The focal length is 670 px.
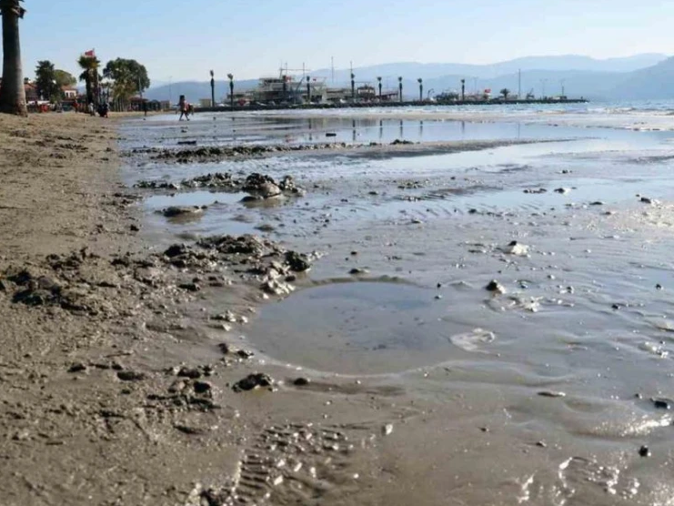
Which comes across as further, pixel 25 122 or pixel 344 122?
pixel 344 122

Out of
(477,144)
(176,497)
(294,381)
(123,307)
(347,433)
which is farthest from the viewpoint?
(477,144)

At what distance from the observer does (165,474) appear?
2.97 metres

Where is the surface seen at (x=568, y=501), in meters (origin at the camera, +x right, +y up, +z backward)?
(1.00, -1.07, -2.87)

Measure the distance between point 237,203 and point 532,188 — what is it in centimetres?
567

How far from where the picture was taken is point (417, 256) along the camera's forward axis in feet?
24.6

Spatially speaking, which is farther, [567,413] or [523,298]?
[523,298]

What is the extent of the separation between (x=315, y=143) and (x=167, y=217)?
17656 mm

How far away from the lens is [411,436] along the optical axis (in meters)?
3.47

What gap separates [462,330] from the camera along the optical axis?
5080 mm

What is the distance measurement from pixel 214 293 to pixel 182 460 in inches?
116

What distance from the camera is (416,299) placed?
5.96 metres

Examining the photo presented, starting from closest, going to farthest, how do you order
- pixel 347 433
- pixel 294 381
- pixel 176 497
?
pixel 176 497, pixel 347 433, pixel 294 381

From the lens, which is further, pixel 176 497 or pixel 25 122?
pixel 25 122

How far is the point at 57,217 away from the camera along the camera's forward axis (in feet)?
30.1

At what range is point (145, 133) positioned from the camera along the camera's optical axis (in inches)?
1439

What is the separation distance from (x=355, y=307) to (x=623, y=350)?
2183 millimetres

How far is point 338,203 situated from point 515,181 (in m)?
4.66

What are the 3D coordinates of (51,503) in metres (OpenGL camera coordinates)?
(-1.12, -0.98, -2.69)

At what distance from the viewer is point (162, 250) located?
24.6ft

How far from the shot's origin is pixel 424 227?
30.1 ft

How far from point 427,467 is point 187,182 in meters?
11.3

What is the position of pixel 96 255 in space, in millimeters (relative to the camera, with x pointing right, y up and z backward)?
(-2438, -23, -6959)
